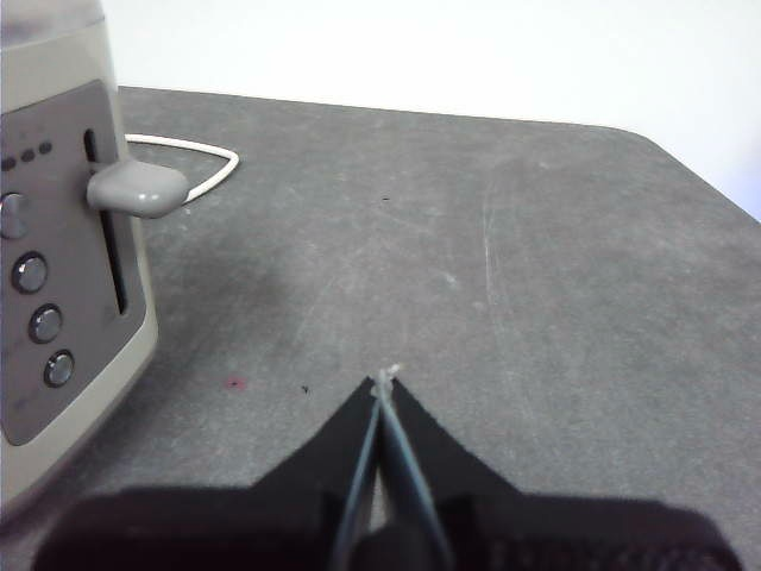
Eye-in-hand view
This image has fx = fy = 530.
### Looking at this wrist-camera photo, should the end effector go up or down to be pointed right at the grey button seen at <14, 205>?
Up

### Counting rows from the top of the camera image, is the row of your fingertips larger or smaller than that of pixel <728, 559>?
Smaller

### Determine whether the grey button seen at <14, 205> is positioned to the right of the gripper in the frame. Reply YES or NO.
NO

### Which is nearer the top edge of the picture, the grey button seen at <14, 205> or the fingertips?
The grey button seen at <14, 205>

